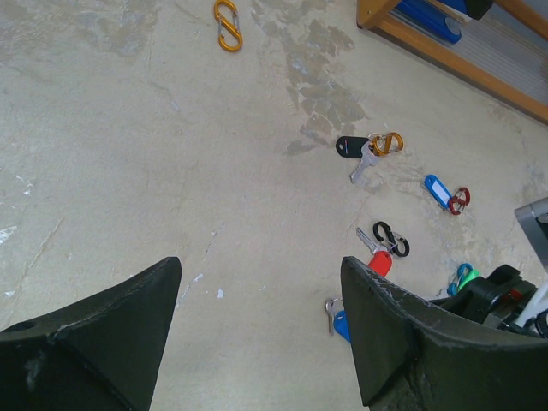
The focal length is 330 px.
The orange carabiner at [233, 27] is positioned to the gripper's left.
